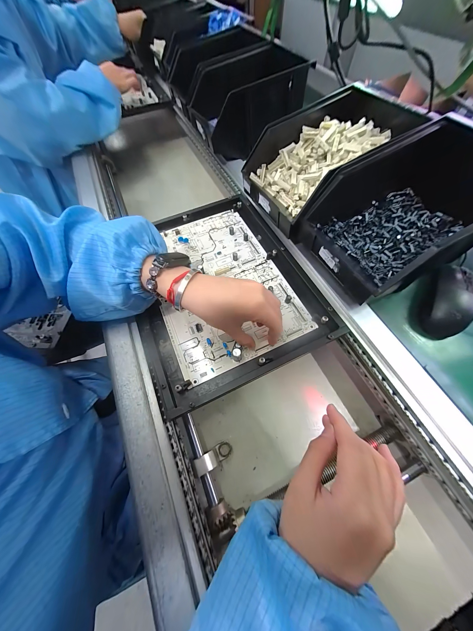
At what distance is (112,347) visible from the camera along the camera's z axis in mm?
278

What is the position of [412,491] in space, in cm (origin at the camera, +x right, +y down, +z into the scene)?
(25.4, 25.5, 29.7)

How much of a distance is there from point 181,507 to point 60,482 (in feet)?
0.392

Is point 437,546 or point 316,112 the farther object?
point 316,112

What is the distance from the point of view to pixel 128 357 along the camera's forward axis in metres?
0.273

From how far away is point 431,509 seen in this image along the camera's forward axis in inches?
11.16

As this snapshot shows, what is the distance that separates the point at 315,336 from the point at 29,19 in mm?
1138

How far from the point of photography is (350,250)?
31.3 centimetres

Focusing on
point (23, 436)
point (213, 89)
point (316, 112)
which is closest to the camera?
point (23, 436)

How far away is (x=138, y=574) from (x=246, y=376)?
1.099ft

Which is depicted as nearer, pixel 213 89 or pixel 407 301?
pixel 407 301

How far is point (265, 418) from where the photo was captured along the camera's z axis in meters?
0.334

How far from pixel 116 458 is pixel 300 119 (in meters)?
0.601

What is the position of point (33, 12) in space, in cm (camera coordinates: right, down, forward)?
(-57.3, -85.6, 58.1)

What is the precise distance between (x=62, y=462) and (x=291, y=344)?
28.4 cm

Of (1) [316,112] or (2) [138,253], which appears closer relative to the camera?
(2) [138,253]

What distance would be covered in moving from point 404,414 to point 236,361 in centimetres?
21.5

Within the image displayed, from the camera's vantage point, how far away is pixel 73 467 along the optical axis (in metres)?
0.216

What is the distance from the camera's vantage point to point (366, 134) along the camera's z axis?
1.052 feet

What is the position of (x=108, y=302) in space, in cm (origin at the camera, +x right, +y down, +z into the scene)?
(-14.8, -1.5, 23.8)

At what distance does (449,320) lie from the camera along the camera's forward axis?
0.268 meters

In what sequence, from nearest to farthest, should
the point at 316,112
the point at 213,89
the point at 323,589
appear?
the point at 323,589
the point at 316,112
the point at 213,89

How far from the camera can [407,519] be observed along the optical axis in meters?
0.285
